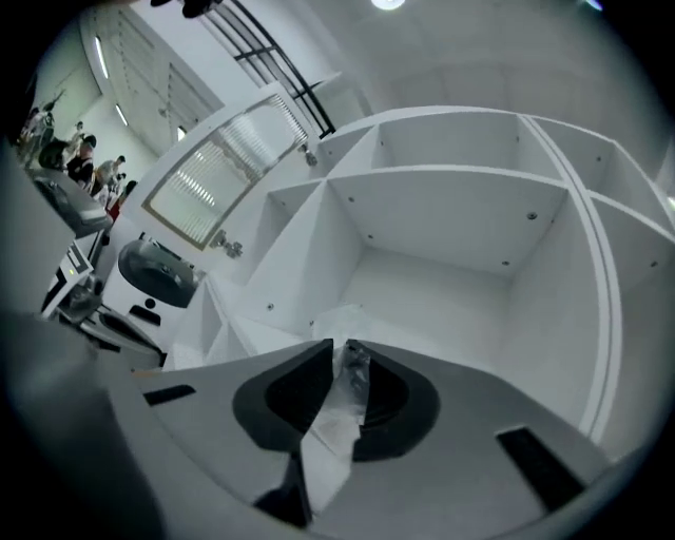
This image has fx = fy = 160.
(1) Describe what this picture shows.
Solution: A fisheye view from a gripper shows a clear, crinkly plastic item between its jaws in front of empty white shelves, with a few people in the background on the left.
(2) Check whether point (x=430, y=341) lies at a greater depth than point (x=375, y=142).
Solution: No.
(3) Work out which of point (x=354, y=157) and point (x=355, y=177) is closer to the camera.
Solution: Point (x=355, y=177).
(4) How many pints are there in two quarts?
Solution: Four pints
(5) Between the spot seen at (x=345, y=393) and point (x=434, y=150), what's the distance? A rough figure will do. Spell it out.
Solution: Sixty-one centimetres.
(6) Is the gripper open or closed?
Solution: Closed on something
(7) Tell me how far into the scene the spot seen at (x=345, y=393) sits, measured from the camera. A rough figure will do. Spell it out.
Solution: Nine centimetres.
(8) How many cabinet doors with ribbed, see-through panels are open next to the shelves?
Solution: One
